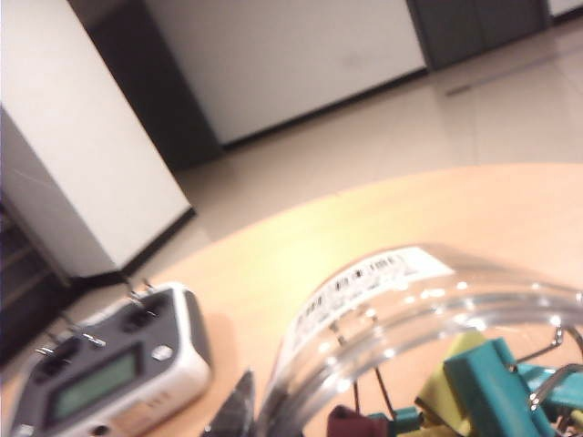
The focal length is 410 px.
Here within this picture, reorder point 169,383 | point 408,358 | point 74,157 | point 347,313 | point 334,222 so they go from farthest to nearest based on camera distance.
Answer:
point 74,157
point 334,222
point 169,383
point 408,358
point 347,313

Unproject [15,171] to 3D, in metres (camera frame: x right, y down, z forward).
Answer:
(-1.903, -0.323, 2.790)

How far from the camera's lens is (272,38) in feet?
15.786

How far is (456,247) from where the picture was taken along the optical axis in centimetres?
37.3

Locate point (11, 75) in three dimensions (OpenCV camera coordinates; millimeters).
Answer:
(-1835, -922, 2636)

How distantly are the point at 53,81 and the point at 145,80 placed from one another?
2.007 m

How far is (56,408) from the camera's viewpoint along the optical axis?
1.091 feet

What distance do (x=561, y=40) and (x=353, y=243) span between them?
430.5 cm

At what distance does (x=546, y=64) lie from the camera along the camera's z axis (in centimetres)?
332.2

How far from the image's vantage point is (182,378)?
0.326 metres

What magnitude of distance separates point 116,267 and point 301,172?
1664mm

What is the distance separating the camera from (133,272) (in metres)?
3.139

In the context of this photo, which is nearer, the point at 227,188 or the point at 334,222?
the point at 334,222

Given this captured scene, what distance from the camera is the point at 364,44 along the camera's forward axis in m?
4.654

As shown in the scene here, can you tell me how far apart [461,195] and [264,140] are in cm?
519.4

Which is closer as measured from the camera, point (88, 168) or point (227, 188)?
point (88, 168)

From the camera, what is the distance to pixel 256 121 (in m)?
5.341

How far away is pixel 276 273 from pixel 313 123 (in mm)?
4871

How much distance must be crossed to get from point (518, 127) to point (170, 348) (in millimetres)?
2666

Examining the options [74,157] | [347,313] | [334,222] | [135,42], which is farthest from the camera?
[135,42]

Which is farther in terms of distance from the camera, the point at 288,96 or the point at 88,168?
the point at 288,96

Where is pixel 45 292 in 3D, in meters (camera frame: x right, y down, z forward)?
(-1.860, 0.536, 3.044)

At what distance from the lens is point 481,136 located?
2.640 metres
